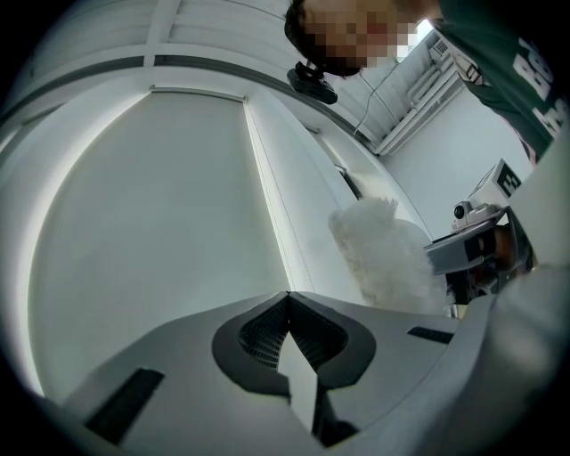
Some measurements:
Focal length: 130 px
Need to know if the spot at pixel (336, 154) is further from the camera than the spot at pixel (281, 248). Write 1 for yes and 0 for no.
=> 1
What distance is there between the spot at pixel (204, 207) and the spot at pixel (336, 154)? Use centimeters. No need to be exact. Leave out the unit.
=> 124
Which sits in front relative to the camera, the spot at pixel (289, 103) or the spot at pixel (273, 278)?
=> spot at pixel (273, 278)
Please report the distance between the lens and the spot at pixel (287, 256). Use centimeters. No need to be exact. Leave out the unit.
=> 34
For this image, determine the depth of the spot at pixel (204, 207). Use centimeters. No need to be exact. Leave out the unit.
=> 31
